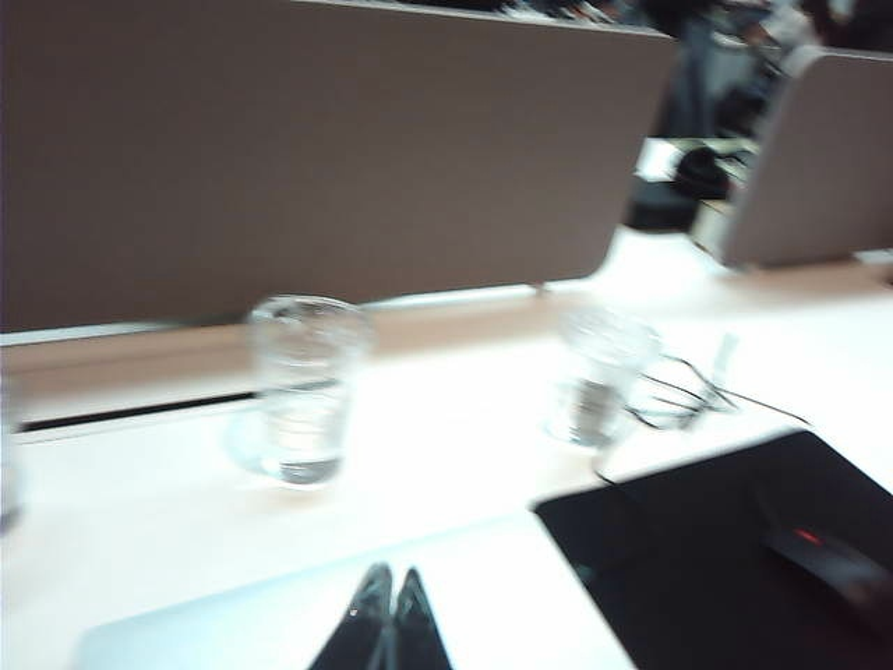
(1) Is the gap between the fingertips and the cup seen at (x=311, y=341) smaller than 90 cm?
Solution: yes
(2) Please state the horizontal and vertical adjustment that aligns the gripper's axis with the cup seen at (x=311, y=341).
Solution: left by 10.4 cm / down by 15.3 cm
